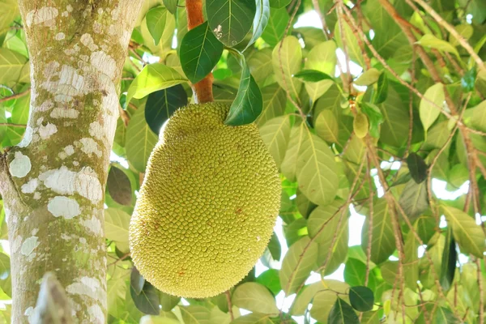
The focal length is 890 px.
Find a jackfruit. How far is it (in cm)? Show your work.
Location: (203, 203)
Opposite edges: (182, 296), (226, 106)
Size in pixels = sqrt((226 - 182)^2 + (296 - 106)^2) = 195 px
Actual size: about 33.2 cm
Distance = focal length * actual size / size in pixels = 890 * 33.2 / 195 = 151.5 cm
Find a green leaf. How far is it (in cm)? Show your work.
Location: (317, 170)
Opposite edges: (309, 130), (323, 204)
Size in pixels = sqrt((323 - 309)^2 + (204 - 130)^2) = 75 px
Actual size: about 16.3 cm
Distance = focal length * actual size / size in pixels = 890 * 16.3 / 75 = 193.4 cm
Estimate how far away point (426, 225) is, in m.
2.100
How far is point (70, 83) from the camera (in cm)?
129.1
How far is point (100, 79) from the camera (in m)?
1.315
